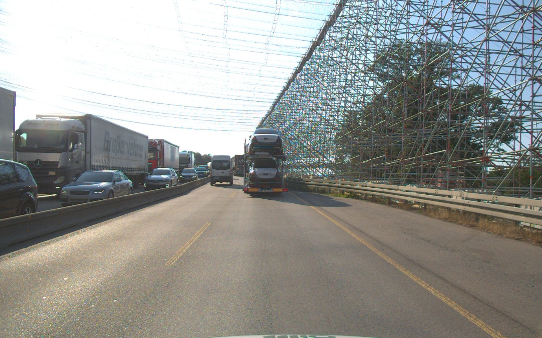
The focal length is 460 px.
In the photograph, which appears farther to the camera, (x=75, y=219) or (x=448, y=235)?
(x=75, y=219)

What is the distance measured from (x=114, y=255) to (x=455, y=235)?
7.68 m

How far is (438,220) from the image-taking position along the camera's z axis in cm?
1412

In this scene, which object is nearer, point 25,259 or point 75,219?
point 25,259

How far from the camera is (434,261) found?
7.71 m

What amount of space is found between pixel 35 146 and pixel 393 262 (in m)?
18.6

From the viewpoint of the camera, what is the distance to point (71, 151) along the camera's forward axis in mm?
21139

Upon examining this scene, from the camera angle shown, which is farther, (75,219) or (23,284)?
(75,219)

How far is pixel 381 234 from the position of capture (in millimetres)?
10905

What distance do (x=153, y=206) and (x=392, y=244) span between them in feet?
37.6

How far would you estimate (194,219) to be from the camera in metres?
13.6

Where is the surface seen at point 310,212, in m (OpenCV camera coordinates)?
(1.23, 1.57, 16.15)

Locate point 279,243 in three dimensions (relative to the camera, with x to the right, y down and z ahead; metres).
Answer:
(0.08, 1.53, 9.42)

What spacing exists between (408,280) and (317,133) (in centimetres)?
4886

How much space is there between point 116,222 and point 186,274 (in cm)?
700

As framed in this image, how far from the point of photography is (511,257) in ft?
26.8

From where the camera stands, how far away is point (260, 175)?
25074mm

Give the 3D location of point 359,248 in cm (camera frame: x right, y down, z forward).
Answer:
(165, 153, 890)

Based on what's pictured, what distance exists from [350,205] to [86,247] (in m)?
12.7

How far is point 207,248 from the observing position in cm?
865

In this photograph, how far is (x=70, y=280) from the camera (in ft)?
20.0

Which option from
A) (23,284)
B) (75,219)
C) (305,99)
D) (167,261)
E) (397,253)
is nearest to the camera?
(23,284)

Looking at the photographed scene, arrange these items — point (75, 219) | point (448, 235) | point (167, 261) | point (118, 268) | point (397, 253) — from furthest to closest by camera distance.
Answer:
point (75, 219)
point (448, 235)
point (397, 253)
point (167, 261)
point (118, 268)
